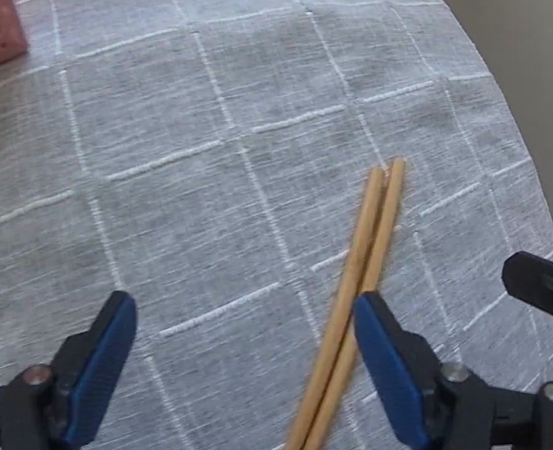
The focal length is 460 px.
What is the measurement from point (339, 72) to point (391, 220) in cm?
8.8

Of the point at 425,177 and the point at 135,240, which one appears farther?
the point at 425,177

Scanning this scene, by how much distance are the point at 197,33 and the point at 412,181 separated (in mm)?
141

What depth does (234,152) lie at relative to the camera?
6.84 inches

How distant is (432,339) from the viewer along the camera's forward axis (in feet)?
0.60

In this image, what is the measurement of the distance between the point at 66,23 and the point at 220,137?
0.11 meters

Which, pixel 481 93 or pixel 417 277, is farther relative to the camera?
pixel 481 93

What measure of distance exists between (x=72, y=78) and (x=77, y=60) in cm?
1.2

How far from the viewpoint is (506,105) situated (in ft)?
0.80

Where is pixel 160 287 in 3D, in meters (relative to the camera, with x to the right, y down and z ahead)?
(-0.048, 0.026, 0.152)

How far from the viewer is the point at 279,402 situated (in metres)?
0.16

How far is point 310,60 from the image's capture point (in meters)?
0.20

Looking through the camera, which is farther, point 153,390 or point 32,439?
point 153,390

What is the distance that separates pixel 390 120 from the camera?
0.20 metres

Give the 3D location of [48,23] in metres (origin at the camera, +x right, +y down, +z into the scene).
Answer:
(-0.125, -0.111, 0.163)

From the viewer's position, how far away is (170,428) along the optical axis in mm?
140

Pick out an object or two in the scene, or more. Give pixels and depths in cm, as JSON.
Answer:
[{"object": "worktop", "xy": [200, 90], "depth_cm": 17.6}]

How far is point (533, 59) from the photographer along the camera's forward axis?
20.02 inches
